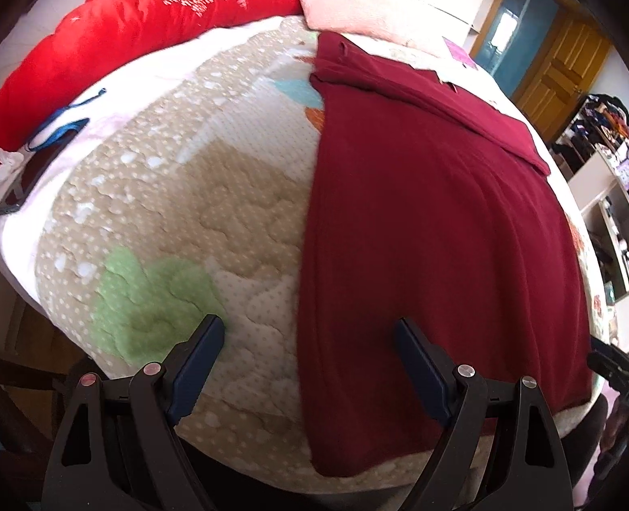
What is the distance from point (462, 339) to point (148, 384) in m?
0.156

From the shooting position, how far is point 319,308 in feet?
0.379

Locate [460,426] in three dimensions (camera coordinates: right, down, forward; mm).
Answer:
(39, 45, 46)

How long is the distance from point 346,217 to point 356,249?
0.020 meters

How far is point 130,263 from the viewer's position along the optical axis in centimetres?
11.1

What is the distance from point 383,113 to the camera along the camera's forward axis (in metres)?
0.206

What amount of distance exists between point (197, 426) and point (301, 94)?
284 millimetres

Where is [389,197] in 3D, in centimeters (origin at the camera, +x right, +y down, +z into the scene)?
(4.9, -3.8, 15.4)

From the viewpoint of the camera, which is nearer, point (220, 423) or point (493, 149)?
point (220, 423)

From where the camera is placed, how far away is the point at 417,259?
13.7 centimetres

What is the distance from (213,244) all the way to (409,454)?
15.7 cm

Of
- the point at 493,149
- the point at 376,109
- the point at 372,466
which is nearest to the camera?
the point at 372,466

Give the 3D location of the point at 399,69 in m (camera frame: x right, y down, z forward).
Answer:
(0.117, -0.252, 0.255)

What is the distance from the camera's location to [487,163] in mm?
206

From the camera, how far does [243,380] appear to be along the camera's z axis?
0.106 meters

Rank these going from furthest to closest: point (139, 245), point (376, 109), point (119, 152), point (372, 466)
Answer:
point (376, 109) > point (119, 152) > point (139, 245) > point (372, 466)

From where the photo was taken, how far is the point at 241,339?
112 mm

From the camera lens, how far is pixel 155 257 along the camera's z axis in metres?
0.117

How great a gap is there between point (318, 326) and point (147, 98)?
30.4 cm

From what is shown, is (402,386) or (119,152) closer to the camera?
(402,386)

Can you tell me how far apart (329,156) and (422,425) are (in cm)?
17.3

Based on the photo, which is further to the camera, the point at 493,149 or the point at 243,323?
the point at 493,149

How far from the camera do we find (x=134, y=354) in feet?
0.313
